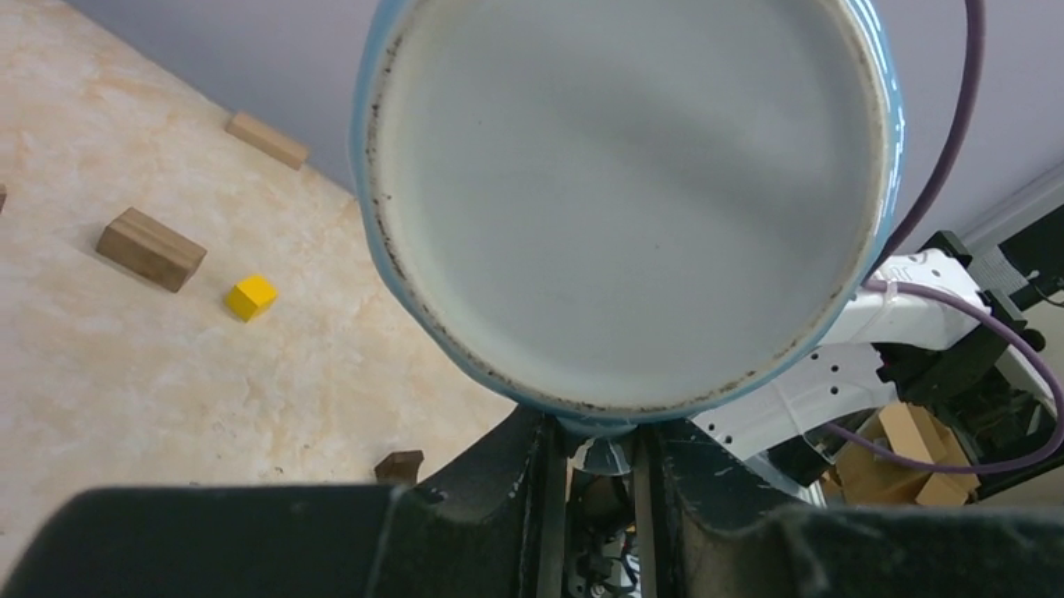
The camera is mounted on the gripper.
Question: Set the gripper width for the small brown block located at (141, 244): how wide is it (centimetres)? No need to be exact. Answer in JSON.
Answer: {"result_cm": 4}

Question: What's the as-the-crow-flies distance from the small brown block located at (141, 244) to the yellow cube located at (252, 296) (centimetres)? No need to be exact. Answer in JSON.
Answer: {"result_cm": 8}

